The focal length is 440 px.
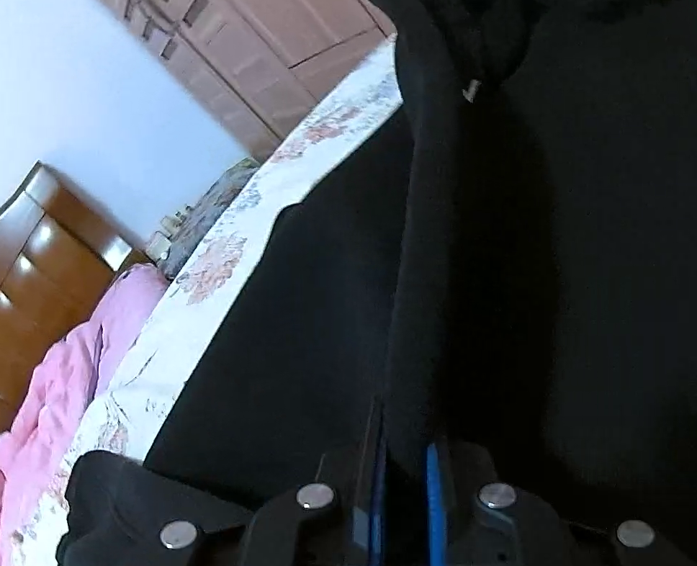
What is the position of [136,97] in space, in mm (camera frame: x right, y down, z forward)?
(-840, -711, 1462)

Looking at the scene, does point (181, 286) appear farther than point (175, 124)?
No

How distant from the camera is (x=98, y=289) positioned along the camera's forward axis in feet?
4.583

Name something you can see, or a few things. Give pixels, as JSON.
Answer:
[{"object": "black pants", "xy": [628, 230]}]

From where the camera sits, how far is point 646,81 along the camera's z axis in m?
0.173

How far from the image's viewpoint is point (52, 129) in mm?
1322

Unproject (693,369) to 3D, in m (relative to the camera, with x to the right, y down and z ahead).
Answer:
(0.107, 0.027, 0.105)

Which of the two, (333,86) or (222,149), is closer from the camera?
(333,86)

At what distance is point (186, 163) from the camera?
1.628 metres

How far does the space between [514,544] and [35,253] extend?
169.3 centimetres

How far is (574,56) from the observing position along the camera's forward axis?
209 millimetres

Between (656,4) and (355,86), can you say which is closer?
(656,4)

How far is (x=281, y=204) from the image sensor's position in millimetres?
401

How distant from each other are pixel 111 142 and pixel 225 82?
535 millimetres

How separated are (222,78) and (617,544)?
4.978ft

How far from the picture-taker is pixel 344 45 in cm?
84.5

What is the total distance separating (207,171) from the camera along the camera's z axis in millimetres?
1681

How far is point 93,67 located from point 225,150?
674 millimetres
